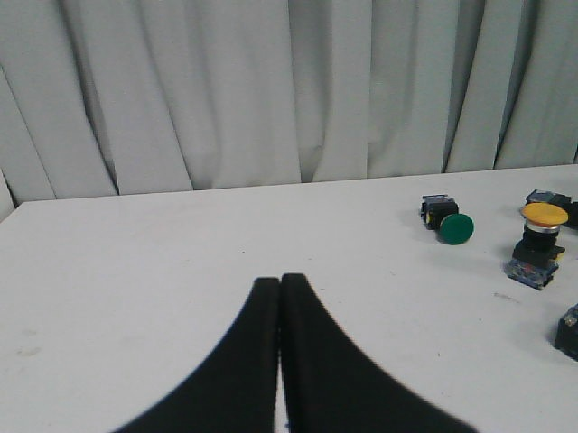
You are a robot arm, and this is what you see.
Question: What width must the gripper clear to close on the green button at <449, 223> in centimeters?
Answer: about 3.8 cm

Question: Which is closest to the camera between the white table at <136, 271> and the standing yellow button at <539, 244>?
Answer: the standing yellow button

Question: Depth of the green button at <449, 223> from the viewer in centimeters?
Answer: about 52.2 cm

